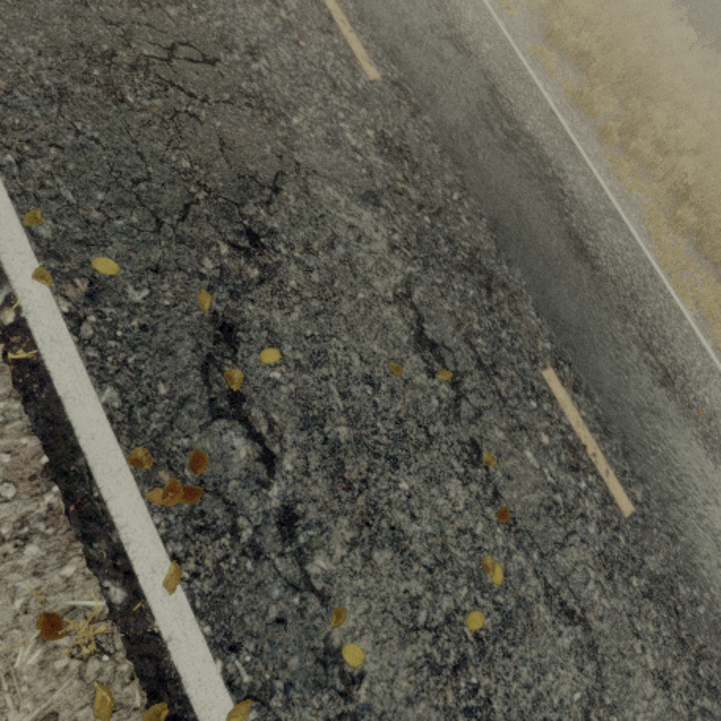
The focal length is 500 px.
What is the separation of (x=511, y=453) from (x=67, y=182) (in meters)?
3.77

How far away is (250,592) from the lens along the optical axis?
2899mm

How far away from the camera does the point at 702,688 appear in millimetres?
4081

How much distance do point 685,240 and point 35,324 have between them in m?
9.21

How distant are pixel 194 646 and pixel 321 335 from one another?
2062 millimetres

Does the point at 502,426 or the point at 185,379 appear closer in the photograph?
the point at 185,379

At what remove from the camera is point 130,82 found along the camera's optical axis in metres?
3.86

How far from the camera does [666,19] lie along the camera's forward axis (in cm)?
1228

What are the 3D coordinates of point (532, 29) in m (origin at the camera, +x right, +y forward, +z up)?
(3.04, 8.70, 5.82)

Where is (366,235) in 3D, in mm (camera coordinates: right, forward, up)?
(64, 4329, 1071)

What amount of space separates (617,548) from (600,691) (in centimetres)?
113

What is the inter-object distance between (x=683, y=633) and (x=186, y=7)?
22.6ft

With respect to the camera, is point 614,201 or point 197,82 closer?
point 197,82

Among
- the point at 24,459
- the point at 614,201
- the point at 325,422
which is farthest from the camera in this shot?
the point at 614,201

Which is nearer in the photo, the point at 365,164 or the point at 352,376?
the point at 352,376

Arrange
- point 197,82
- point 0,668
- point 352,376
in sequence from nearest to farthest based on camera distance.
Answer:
point 0,668, point 352,376, point 197,82

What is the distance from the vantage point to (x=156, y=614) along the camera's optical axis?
2688 millimetres

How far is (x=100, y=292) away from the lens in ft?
10.4

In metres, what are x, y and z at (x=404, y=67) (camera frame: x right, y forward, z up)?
(0.51, 5.66, 3.31)

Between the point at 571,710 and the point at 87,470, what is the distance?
3.54 metres

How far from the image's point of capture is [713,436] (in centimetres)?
583

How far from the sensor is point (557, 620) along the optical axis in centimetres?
369

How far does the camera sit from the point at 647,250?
717cm
